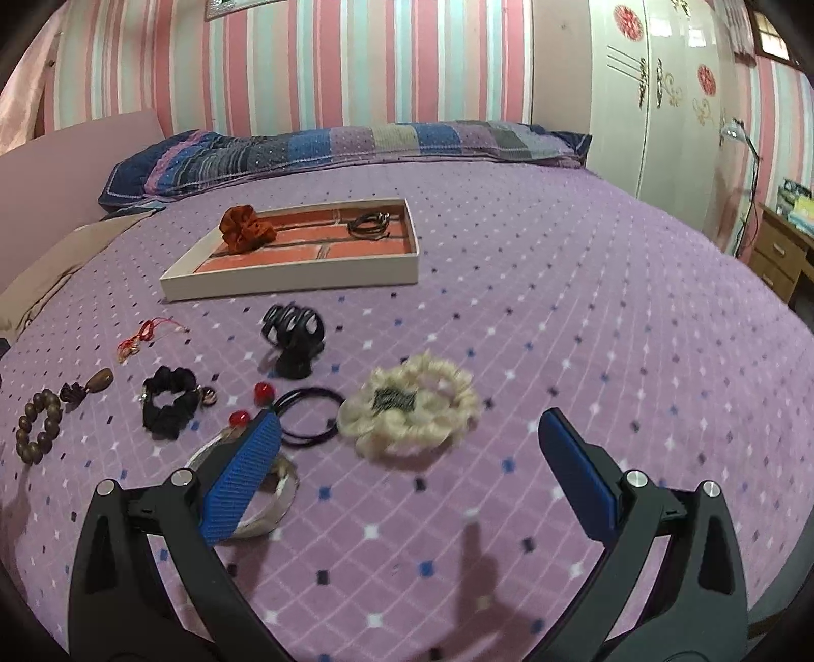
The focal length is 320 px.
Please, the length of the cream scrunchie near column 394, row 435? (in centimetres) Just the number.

8.9

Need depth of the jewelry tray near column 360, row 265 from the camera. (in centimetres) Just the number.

32.7

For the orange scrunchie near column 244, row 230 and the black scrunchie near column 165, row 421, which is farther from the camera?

orange scrunchie

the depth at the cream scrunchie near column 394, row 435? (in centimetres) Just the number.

16.2

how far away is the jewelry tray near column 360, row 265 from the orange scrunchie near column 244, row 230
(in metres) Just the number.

0.227

